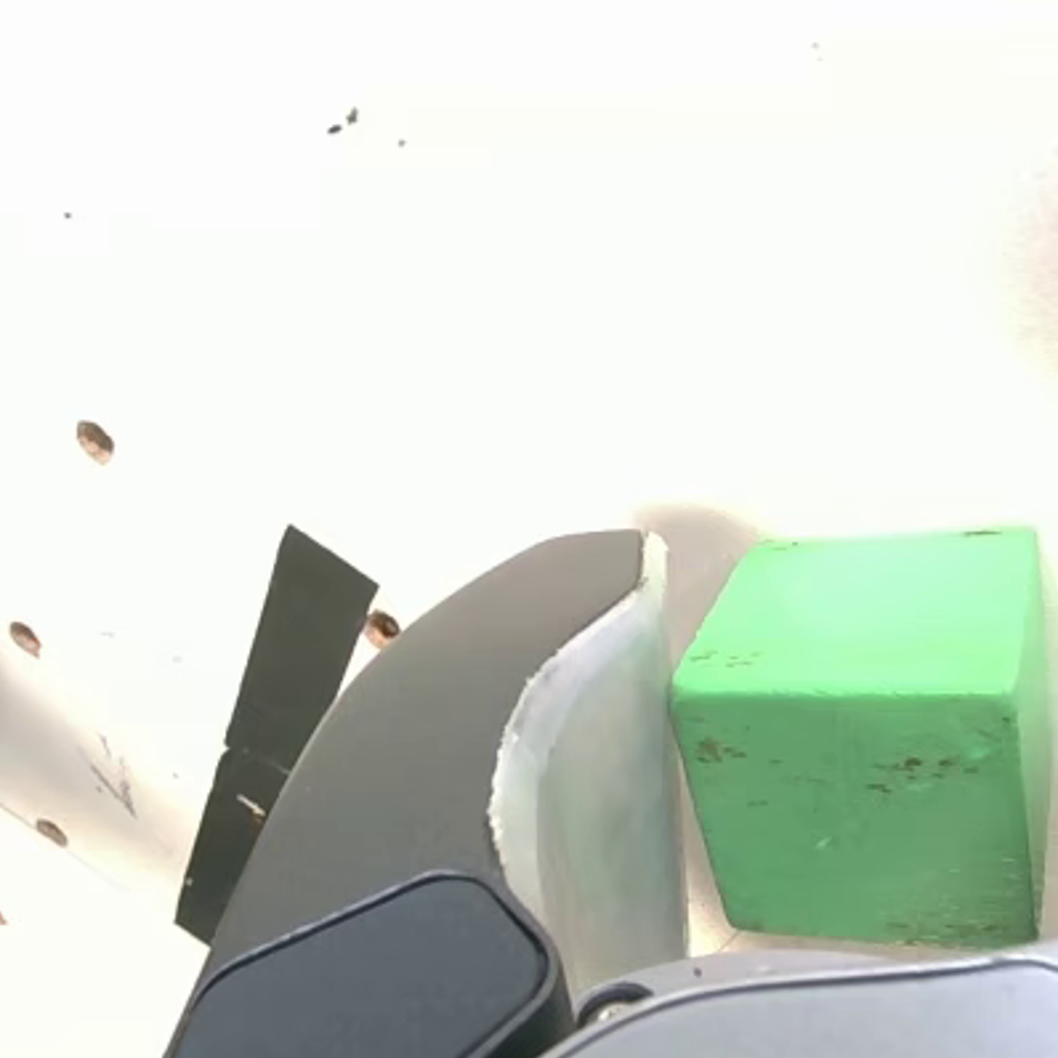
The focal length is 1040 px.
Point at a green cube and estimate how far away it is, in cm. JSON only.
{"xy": [859, 684], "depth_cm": 11.3}
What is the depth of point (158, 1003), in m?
0.31
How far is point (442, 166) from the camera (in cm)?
14.1
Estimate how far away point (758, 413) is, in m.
0.14
